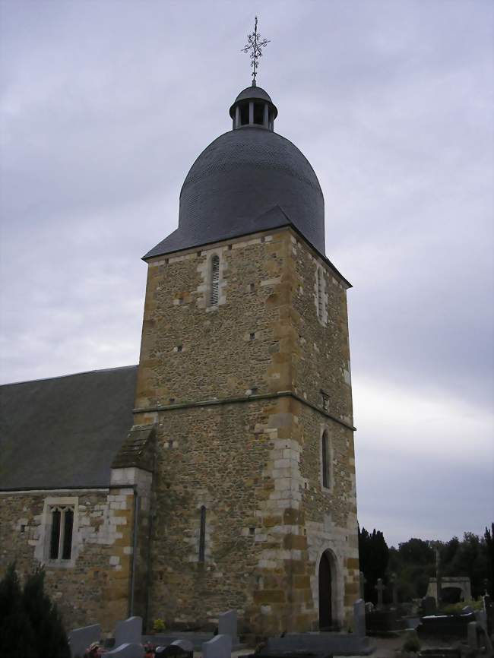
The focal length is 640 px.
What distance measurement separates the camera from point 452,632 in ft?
45.8

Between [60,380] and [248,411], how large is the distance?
8.43 m

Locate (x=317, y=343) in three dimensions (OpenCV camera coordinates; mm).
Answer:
(1830, 386, 16781)

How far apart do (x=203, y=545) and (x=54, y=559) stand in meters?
3.68

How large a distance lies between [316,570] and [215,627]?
256cm

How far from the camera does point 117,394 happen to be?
1872 cm

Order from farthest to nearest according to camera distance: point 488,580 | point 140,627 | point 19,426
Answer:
point 488,580 > point 19,426 > point 140,627

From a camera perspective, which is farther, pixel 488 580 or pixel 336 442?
pixel 488 580

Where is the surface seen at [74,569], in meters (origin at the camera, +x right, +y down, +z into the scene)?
(-3.95, 5.52, 14.79)

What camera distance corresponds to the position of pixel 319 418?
16016 mm

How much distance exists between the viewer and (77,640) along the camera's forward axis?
11633 millimetres

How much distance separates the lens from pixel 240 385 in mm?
15273

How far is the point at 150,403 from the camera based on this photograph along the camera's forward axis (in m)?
16.4

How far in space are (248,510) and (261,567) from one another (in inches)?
48.7

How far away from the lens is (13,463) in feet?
57.1

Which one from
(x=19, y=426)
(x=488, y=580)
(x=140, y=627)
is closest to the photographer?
(x=140, y=627)

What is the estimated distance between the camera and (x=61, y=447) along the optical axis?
17266 millimetres

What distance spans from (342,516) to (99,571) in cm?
609

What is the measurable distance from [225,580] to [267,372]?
4656 mm

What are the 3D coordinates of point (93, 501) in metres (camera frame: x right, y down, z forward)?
(-3.60, 4.04, 15.14)

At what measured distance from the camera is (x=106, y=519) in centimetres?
1480

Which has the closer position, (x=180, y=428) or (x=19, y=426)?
(x=180, y=428)
